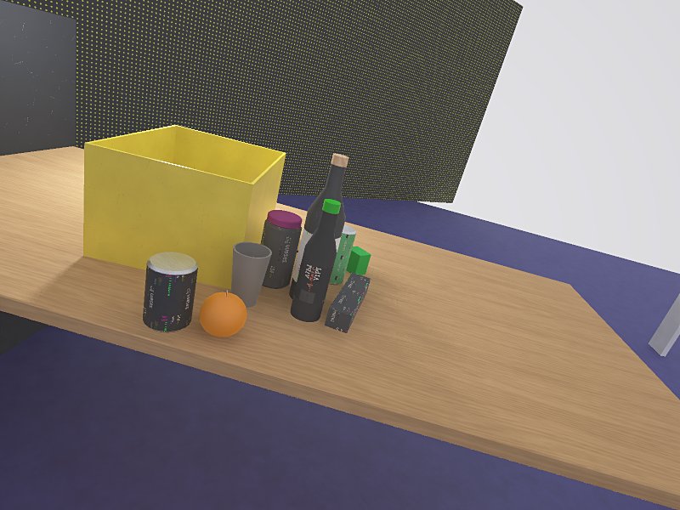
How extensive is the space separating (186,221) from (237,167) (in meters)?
0.40

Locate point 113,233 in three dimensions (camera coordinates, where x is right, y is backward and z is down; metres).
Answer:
(-0.430, -0.778, -0.041)

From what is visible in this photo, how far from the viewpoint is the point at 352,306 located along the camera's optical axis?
0.79 m

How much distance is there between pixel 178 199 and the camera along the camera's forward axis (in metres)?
0.75

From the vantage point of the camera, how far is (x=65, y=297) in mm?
666

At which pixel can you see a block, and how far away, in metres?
[358, 261], 1.007 metres

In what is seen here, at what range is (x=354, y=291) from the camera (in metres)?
0.85

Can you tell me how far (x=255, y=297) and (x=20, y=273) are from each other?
39.3 centimetres

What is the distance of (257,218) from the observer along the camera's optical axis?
34.95 inches

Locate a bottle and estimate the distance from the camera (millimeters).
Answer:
[316,266], 731 millimeters

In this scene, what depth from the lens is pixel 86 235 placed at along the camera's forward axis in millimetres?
781

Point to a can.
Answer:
[169, 291]

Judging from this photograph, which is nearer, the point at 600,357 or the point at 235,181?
the point at 235,181

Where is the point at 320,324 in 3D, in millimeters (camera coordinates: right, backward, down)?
(-38, -780, 132)

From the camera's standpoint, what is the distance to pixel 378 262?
114.9 centimetres

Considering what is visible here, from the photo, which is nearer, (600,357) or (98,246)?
(98,246)

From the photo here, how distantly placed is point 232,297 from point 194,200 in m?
0.21

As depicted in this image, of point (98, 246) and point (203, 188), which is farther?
point (98, 246)

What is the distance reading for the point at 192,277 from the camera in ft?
2.08

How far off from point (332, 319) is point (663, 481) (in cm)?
56.5

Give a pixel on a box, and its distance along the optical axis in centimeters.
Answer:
(348, 303), 79.9 centimeters
